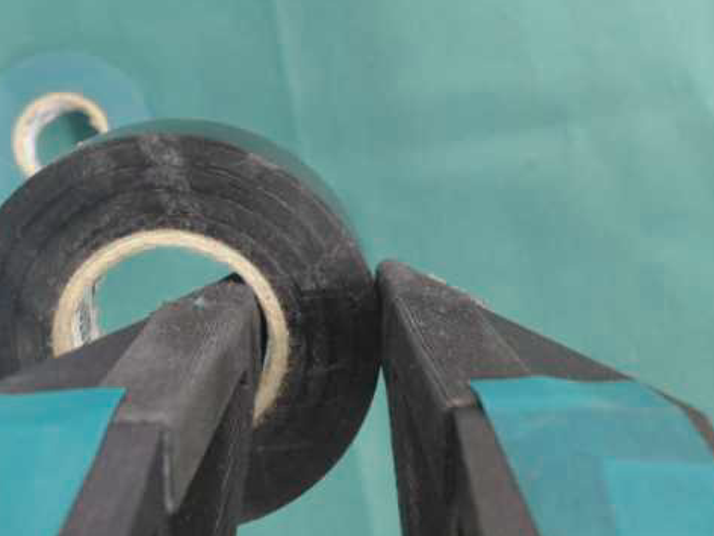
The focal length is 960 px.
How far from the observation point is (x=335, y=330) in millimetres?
151

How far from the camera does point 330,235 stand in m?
0.145

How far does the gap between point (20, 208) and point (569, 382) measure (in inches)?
3.31

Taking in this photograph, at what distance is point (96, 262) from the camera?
144 mm

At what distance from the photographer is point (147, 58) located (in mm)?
398

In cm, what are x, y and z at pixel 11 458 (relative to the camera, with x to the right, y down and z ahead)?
(-3.2, 1.8, 8.8)

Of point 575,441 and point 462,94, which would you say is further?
point 462,94

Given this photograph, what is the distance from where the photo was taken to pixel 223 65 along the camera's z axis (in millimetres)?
399

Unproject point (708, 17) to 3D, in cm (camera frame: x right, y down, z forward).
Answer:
(14.7, -10.5, 40.8)

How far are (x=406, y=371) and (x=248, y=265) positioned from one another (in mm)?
33

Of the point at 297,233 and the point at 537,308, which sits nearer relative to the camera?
the point at 297,233

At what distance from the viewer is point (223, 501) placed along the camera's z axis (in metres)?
0.130

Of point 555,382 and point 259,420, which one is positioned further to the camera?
point 259,420

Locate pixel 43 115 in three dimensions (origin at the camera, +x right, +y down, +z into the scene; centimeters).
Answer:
(-12.6, -6.1, 38.1)

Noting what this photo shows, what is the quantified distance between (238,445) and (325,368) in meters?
0.021

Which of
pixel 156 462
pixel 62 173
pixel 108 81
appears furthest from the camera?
pixel 108 81

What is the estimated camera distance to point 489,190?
40.1 centimetres

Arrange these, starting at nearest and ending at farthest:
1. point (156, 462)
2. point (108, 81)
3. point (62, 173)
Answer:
1. point (156, 462)
2. point (62, 173)
3. point (108, 81)

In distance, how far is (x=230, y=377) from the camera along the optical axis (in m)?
0.128

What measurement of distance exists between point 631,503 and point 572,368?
0.033 metres

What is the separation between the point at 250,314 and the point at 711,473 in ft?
0.236

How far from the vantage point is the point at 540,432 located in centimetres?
9.4

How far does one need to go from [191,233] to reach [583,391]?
0.067m
